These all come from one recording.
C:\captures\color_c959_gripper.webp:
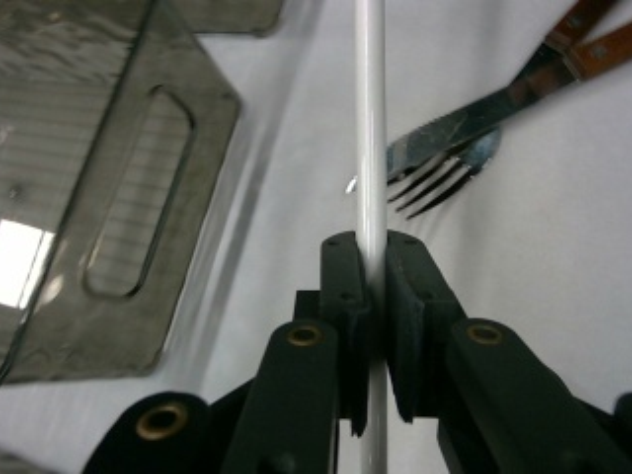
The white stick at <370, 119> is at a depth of 9 cm.
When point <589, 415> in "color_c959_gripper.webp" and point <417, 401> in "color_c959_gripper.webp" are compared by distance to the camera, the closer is point <589, 415> in "color_c959_gripper.webp".
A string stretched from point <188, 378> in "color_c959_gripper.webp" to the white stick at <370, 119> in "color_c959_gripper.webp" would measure 16 cm.
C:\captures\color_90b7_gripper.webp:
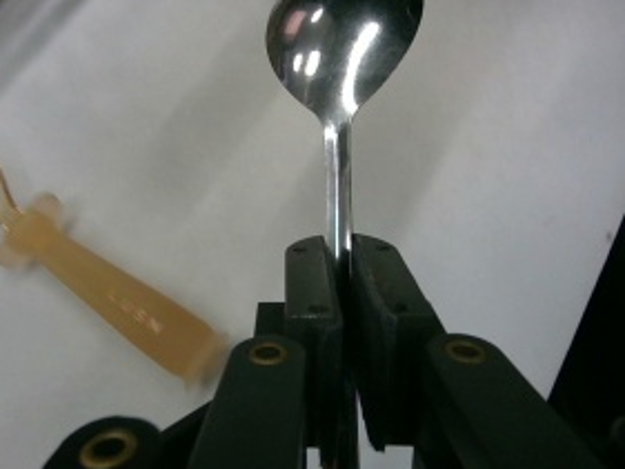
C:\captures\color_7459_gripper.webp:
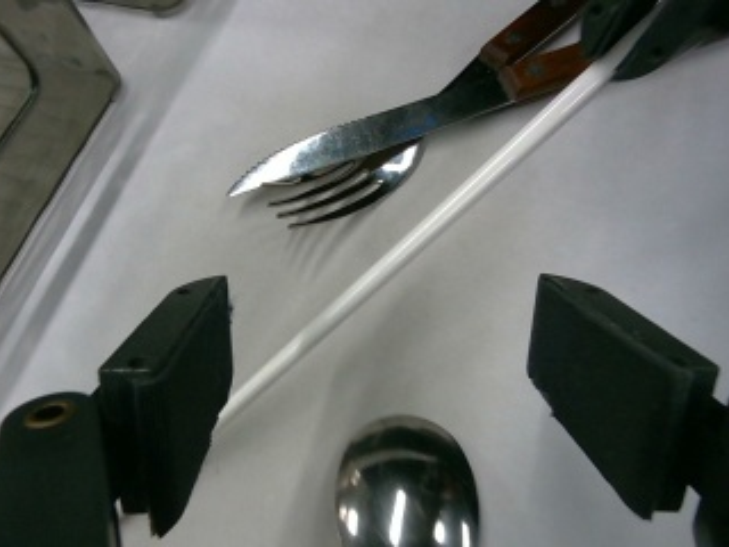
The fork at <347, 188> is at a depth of 17 cm.
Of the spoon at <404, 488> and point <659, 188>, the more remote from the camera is point <659, 188>.
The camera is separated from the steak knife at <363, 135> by 18 cm.
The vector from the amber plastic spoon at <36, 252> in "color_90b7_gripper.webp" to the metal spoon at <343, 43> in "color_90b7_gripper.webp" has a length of 12 cm.
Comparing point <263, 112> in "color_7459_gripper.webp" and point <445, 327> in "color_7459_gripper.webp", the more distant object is point <263, 112> in "color_7459_gripper.webp".
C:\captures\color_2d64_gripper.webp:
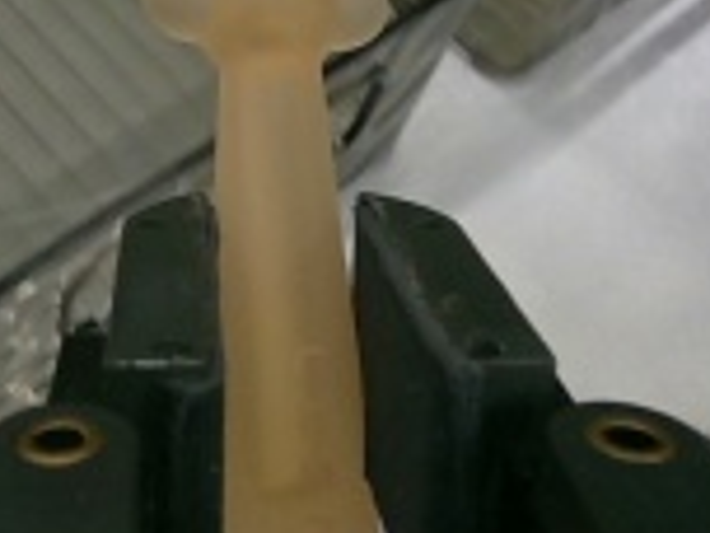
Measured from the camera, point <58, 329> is 18 cm away.
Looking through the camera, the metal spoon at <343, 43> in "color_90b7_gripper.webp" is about 9 cm away.
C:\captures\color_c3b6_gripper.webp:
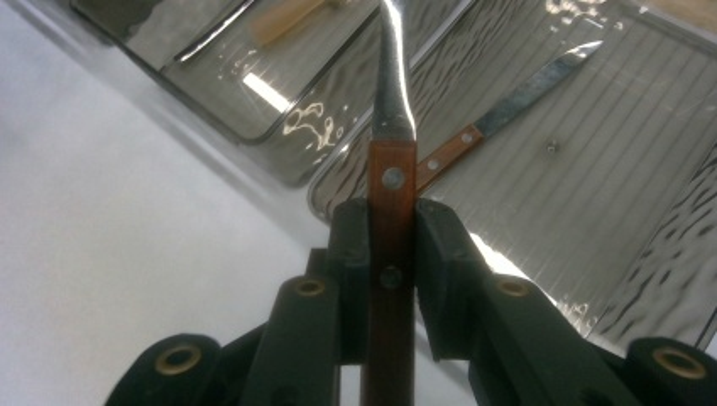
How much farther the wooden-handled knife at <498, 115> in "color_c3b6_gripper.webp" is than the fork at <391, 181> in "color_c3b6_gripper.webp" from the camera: 16 cm.
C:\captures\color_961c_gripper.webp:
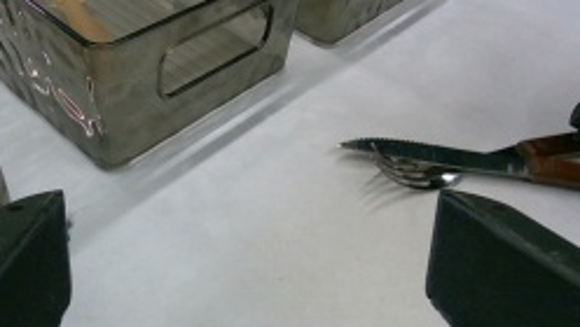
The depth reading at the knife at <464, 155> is 30 cm.
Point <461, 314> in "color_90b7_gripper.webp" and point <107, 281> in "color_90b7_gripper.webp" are 12 cm apart.
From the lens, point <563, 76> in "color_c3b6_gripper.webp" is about 24 cm away.
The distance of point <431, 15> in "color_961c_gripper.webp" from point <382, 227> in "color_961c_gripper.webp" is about 23 cm.
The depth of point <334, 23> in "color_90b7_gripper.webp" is 9 cm.
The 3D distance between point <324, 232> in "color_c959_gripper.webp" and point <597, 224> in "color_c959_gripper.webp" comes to 11 cm.
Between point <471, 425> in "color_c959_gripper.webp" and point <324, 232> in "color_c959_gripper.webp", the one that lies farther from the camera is point <324, 232> in "color_c959_gripper.webp".
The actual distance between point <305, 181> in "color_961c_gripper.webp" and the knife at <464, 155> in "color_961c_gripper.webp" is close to 9 cm.
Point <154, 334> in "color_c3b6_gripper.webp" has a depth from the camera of 23 cm.
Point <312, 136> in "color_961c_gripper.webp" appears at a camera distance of 30 cm.
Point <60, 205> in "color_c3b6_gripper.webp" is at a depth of 26 cm.
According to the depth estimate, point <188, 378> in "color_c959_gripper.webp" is 20 cm from the camera.
